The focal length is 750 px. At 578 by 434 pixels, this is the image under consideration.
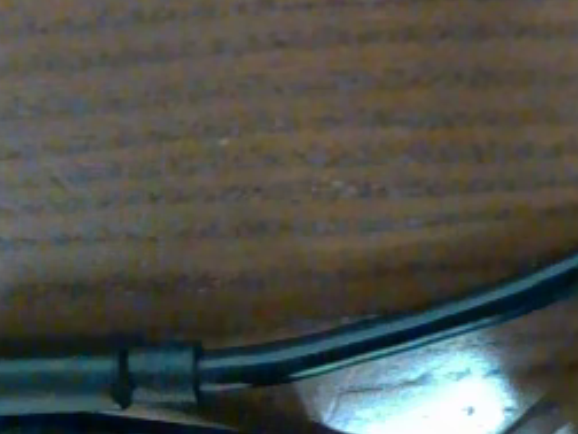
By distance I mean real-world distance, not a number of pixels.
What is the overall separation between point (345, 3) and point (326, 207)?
2.0cm

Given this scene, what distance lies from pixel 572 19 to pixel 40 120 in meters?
0.051

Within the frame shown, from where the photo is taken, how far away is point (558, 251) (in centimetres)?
7.6

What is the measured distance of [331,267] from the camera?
7.9 centimetres

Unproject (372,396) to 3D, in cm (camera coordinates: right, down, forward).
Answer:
(0.9, 2.0, 8.4)

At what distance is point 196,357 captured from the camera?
8.2 cm

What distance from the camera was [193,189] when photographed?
0.078m

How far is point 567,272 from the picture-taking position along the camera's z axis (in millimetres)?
74

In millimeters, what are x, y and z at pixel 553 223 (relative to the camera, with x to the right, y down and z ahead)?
(28, 1, 75)

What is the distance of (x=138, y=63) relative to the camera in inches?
2.92

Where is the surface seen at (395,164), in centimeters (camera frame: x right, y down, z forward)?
(1.1, -0.5, 7.5)

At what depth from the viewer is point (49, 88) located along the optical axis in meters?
0.076

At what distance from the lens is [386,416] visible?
3.33 inches

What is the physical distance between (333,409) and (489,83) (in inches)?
1.58

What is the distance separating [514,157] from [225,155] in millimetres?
28

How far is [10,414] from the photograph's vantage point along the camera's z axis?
8.5cm

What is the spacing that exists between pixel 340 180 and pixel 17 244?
0.033m
